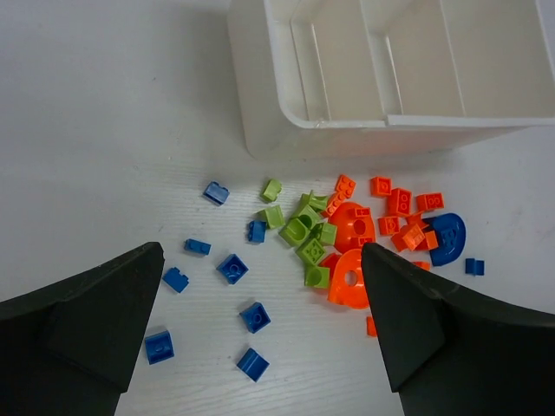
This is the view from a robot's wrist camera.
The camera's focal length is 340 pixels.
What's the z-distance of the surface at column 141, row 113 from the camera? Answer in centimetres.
approximately 23.9 cm
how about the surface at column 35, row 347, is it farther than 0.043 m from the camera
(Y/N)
Y
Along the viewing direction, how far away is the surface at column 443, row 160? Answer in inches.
approximately 14.0 in
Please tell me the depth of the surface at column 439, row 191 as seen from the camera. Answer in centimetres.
approximately 34.6 cm
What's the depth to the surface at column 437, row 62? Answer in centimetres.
approximately 28.8 cm
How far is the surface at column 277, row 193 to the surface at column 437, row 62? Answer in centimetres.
approximately 18.0 cm
